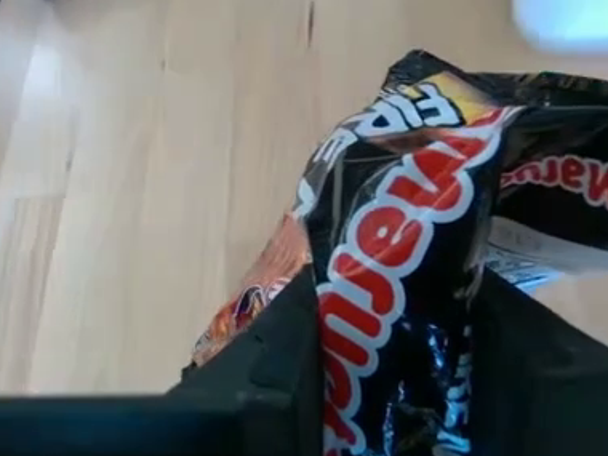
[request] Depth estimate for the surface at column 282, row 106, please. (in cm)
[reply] 25.8 cm
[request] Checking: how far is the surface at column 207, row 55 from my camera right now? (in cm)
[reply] 28.7 cm
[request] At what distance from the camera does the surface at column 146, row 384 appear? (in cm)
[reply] 21.6 cm
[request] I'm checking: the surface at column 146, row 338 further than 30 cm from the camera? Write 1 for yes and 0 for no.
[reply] 0
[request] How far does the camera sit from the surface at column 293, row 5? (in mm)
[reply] 285 mm
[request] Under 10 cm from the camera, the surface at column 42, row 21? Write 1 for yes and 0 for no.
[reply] 0
